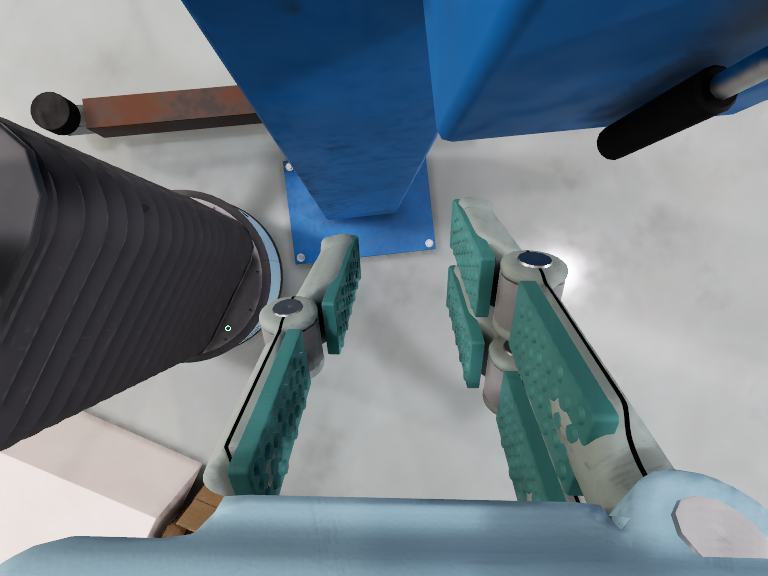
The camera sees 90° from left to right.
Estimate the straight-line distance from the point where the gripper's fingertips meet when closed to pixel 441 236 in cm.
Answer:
127.5

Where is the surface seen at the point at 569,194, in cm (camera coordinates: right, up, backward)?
(68.0, 34.3, -139.7)

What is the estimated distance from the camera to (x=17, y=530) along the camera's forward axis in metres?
1.032

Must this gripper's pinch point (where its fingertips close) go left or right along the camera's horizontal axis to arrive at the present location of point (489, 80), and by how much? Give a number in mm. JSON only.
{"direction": "right", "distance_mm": 33}

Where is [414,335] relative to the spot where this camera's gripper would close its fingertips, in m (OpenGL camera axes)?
(0.104, -0.176, -1.255)

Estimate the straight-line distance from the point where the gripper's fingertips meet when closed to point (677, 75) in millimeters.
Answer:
145

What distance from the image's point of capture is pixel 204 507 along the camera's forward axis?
1189 millimetres

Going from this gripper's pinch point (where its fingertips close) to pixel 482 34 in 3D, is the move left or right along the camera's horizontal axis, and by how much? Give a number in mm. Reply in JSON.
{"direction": "right", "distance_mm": 26}

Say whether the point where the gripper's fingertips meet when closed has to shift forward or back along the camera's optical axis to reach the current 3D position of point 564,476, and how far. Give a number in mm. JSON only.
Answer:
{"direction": "back", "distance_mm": 71}

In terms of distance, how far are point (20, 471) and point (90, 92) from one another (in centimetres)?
118.7

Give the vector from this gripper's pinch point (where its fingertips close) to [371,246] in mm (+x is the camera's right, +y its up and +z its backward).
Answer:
(-51, 144, -1218)

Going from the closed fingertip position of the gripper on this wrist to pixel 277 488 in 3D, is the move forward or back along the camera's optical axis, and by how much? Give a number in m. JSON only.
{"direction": "back", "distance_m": 0.057}

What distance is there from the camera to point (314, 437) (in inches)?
54.30

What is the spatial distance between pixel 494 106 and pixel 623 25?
0.057 meters

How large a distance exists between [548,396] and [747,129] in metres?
1.999

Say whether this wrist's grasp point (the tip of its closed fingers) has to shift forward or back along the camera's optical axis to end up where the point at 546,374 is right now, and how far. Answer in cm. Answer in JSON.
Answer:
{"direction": "back", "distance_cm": 6.3}

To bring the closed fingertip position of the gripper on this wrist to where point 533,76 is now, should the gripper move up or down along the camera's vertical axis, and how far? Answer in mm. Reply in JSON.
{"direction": "up", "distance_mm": 77}

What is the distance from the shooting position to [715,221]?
1432mm

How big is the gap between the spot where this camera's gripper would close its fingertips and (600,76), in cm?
11.4

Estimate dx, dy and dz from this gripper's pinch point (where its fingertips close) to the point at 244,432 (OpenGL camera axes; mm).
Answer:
(-31, -28, 64)
